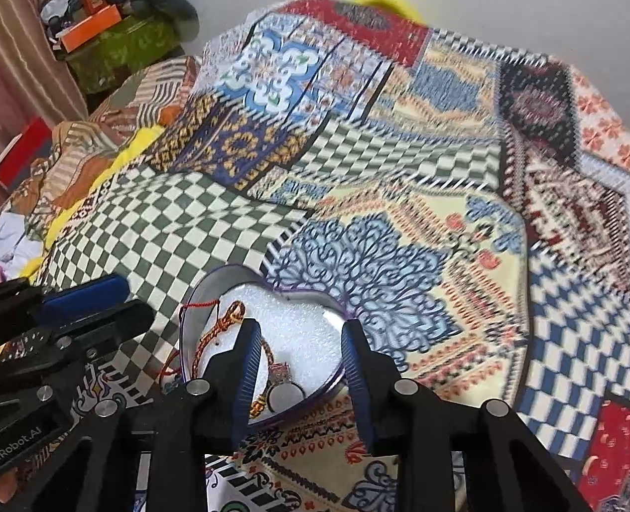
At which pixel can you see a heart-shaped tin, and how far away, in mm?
(202, 295), 175 mm

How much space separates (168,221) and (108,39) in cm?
129.7

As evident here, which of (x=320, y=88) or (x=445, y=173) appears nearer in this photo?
(x=445, y=173)

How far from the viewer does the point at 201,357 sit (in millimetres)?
162

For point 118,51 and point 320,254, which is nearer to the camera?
point 320,254

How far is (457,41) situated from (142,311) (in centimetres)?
63.5

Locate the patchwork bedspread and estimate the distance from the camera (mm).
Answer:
(407, 183), 239 mm

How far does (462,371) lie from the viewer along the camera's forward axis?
0.446 ft

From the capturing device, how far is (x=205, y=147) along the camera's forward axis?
0.331 m

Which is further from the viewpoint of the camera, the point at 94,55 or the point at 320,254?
the point at 94,55

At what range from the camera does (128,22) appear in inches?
34.13

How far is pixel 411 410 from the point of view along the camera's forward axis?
0.224ft

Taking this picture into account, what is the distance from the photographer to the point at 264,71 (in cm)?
35.0

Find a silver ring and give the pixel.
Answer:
[280, 372]

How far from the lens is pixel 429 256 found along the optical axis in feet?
0.629

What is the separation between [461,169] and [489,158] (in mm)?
35

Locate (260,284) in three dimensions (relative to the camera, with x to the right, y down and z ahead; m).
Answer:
(-0.033, 0.017, 0.181)

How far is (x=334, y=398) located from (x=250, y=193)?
0.638ft

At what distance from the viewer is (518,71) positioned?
379 mm

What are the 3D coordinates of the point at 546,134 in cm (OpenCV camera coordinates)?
(33.9, -17.3, 32.6)
